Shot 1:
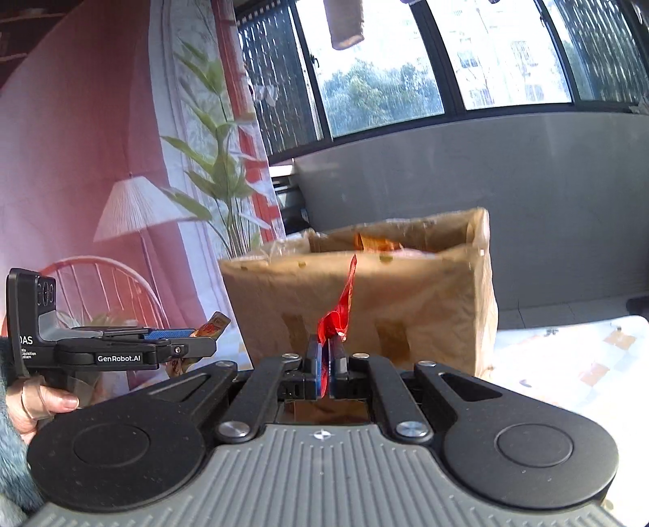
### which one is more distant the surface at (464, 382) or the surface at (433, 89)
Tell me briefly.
The farther one is the surface at (433, 89).

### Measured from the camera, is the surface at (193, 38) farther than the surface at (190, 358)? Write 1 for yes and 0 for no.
1

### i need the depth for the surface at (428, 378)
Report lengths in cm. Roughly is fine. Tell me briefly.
Looks like 8 centimeters.

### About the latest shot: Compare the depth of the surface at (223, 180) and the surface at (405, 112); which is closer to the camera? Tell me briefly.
It's the surface at (223, 180).

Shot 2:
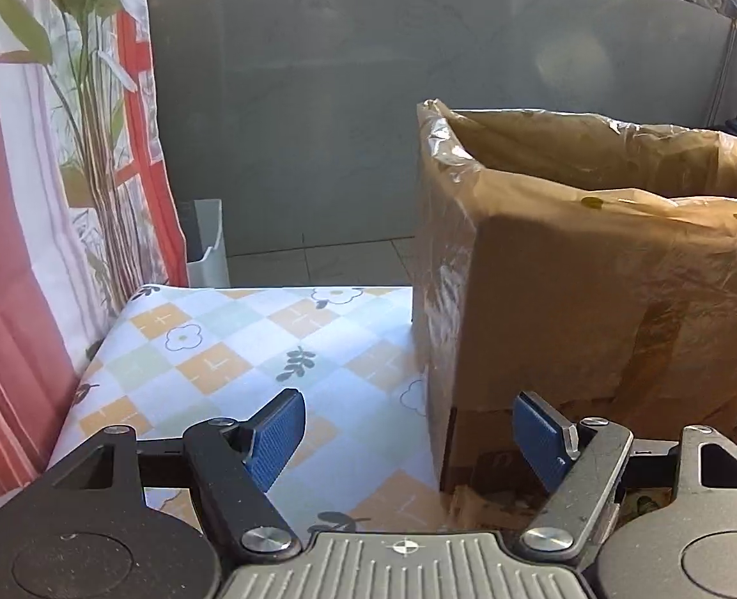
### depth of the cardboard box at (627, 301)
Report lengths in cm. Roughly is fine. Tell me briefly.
Looks like 21 centimeters.

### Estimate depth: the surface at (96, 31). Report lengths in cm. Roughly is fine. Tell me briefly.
The depth is 42 centimeters.

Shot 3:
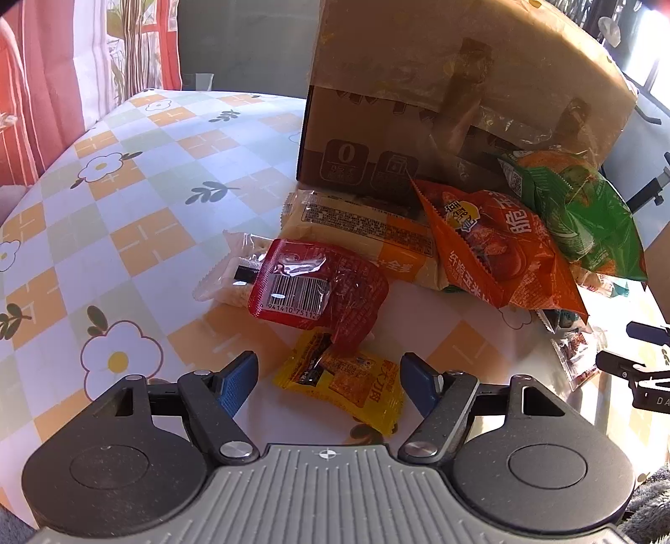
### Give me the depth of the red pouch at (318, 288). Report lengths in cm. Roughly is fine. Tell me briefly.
Close to 17 centimeters.

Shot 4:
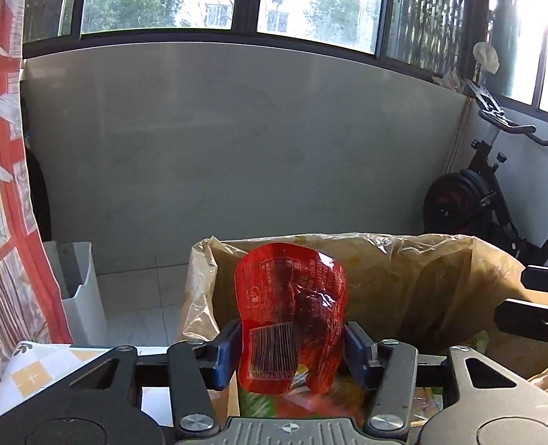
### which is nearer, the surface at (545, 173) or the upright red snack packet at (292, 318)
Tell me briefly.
The upright red snack packet at (292, 318) is closer.

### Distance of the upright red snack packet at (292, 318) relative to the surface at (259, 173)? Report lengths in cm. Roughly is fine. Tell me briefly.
I get 131 centimeters.

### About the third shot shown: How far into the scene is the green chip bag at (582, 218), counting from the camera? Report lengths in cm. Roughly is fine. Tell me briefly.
It's about 15 centimeters away.

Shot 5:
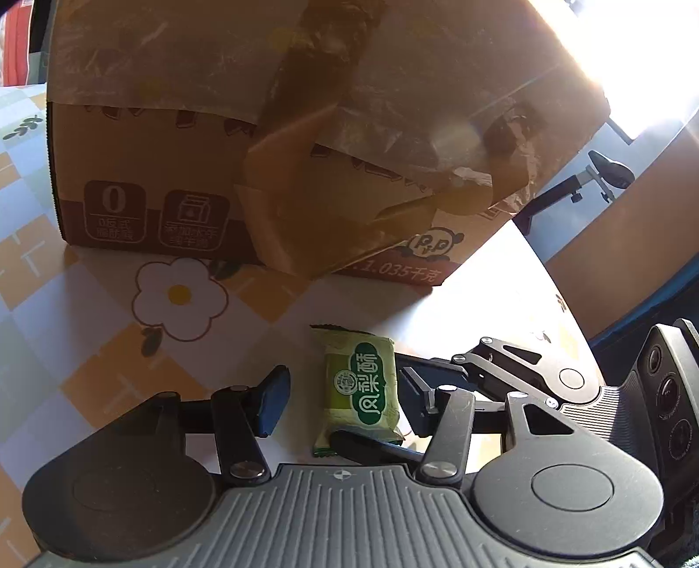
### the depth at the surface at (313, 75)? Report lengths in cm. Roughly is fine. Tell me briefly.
Around 11 centimeters.

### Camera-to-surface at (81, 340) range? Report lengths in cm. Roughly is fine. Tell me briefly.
It's roughly 12 centimeters from the lens.

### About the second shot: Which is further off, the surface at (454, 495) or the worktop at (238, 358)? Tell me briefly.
The worktop at (238, 358) is the farther one.

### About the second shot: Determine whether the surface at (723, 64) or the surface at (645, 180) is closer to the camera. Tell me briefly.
The surface at (645, 180), by the look of it.

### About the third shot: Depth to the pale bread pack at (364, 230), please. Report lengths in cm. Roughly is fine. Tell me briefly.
Roughly 21 centimeters from the viewpoint.

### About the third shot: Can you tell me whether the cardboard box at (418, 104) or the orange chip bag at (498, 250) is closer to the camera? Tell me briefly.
The closer one is the orange chip bag.

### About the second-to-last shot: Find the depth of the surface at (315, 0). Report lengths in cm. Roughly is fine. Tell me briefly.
That's 127 centimeters.

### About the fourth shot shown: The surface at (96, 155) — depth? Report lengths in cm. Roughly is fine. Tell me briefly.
Roughly 111 centimeters.

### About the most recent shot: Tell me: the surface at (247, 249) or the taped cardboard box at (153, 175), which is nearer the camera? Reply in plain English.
The taped cardboard box at (153, 175), by the look of it.

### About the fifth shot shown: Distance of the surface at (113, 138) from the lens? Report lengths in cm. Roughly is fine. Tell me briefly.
10 centimeters, roughly.

